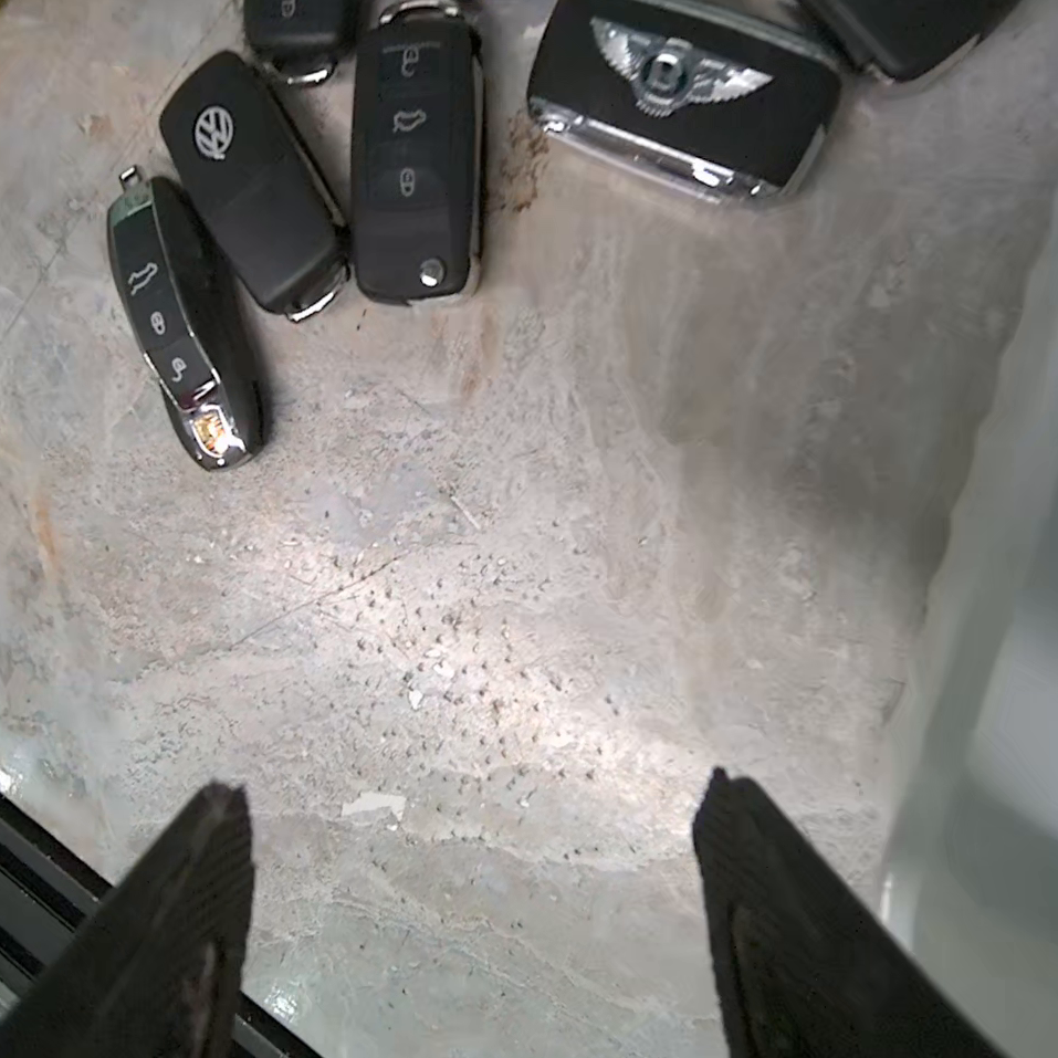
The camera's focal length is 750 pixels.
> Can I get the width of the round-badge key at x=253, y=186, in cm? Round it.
Just about 4 centimetres.
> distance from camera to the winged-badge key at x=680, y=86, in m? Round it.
It's roughly 0.17 metres from the lens.
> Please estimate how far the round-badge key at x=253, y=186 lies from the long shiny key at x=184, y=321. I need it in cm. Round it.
approx 4 centimetres
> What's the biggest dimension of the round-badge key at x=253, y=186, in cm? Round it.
7 centimetres, roughly.
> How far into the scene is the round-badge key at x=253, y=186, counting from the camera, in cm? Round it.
That's 21 centimetres.
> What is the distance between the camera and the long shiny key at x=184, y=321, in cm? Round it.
About 21 centimetres.
